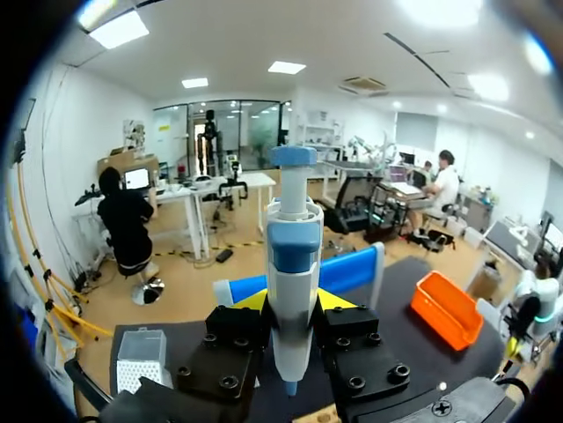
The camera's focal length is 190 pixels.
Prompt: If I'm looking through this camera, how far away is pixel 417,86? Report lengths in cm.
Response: Roughly 227.9 centimetres from the viewpoint.

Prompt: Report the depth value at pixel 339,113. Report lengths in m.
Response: It's 4.260 metres away.

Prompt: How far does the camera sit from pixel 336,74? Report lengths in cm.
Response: I'd estimate 280.4 centimetres.

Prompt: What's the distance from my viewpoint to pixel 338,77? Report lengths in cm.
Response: About 294.7 centimetres from the camera.

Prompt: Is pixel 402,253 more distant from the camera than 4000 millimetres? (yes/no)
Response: No

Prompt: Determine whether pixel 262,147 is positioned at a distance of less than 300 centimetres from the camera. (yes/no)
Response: No

